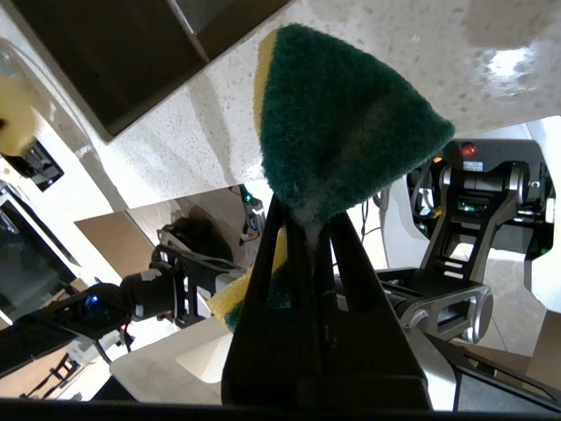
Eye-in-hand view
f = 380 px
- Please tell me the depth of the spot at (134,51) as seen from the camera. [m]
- 0.536 m
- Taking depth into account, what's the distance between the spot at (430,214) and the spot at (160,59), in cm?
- 82.5 cm
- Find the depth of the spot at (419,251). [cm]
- 113.6 cm
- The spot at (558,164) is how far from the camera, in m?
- 0.765 m
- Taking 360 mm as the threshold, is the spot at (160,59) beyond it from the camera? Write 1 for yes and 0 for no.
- 1
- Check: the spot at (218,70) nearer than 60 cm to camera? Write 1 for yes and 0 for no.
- 1
